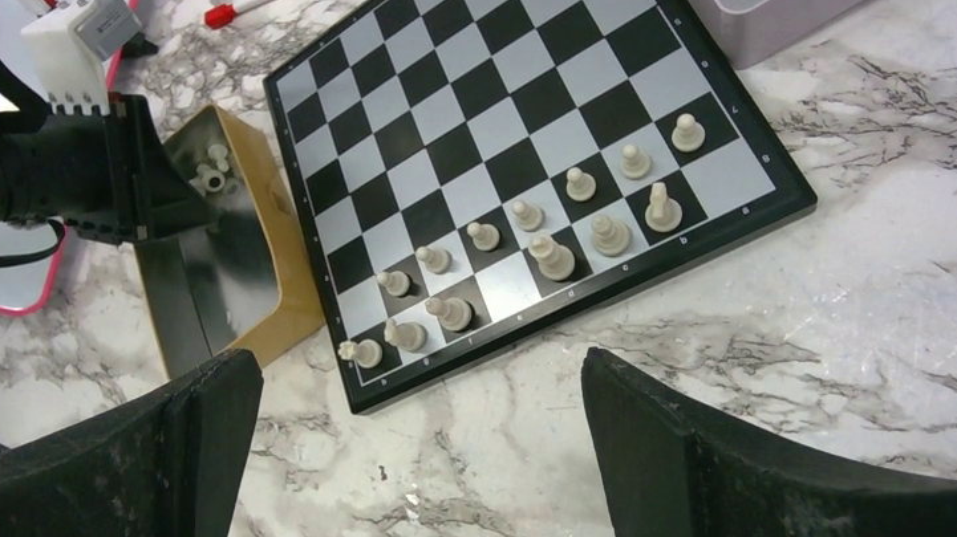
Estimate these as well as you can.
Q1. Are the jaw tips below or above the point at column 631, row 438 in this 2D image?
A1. The jaw tips appear above the point at column 631, row 438 in the 2D image.

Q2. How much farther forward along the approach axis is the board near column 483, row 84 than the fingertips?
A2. The forward distance from the fingertips along the gripper's pointing direction to the board near column 483, row 84 is 25.2 cm.

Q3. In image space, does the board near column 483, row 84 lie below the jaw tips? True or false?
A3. False.

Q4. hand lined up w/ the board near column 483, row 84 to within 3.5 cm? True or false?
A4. false

